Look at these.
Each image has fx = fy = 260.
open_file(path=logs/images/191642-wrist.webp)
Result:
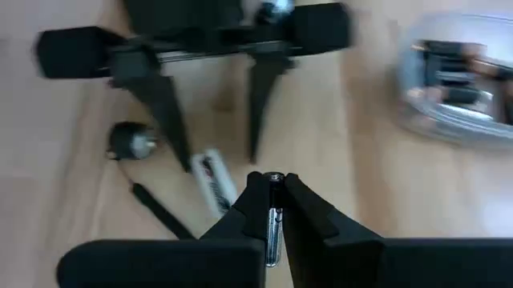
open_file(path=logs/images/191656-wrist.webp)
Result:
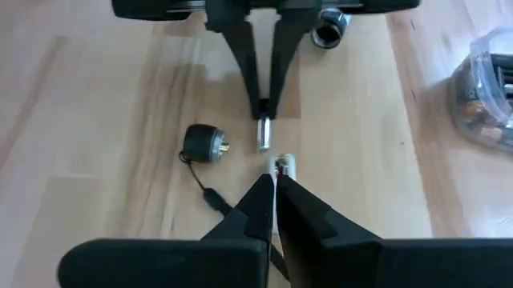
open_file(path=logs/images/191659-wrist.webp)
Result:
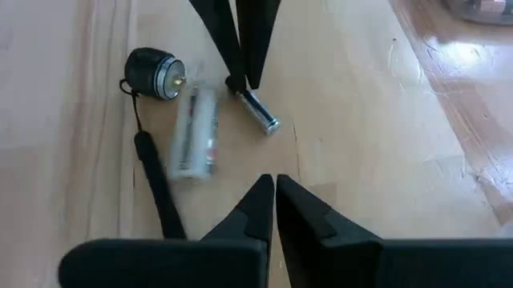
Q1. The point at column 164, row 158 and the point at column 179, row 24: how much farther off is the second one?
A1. Around 43 mm

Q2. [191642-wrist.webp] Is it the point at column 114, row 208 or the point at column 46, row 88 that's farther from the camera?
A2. The point at column 46, row 88

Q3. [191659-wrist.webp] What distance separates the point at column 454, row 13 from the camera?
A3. Around 187 mm

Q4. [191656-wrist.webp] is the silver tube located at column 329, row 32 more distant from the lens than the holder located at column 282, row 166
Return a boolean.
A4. True

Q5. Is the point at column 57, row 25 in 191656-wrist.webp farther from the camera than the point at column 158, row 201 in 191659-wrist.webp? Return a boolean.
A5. True

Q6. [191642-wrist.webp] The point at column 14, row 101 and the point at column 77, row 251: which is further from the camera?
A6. The point at column 14, row 101

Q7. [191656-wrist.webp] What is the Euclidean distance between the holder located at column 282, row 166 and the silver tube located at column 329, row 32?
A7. Around 133 mm

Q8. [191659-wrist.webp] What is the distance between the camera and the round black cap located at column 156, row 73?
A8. Around 142 mm

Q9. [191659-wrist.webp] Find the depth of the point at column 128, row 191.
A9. Around 137 mm

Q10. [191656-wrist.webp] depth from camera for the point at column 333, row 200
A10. Around 190 mm

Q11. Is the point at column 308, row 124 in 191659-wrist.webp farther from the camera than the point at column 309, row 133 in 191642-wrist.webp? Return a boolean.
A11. False

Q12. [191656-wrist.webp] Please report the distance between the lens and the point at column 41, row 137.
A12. Around 199 mm

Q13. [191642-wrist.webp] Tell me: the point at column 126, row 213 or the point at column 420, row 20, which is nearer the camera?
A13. The point at column 126, row 213

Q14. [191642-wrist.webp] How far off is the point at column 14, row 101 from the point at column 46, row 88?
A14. Around 26 mm

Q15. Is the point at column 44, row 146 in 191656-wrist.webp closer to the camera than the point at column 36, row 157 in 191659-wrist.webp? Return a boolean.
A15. False

